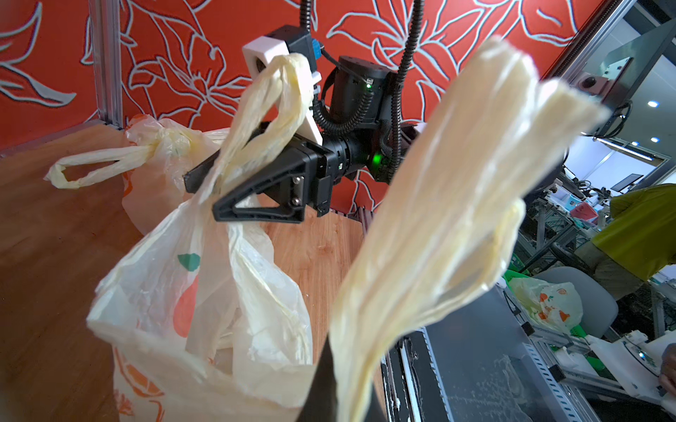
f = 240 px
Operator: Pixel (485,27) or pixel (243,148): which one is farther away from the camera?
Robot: Pixel (485,27)
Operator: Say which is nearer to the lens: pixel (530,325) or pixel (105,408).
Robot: Pixel (105,408)
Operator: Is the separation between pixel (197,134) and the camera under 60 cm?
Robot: Yep
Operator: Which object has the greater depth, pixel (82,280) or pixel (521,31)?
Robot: Pixel (521,31)
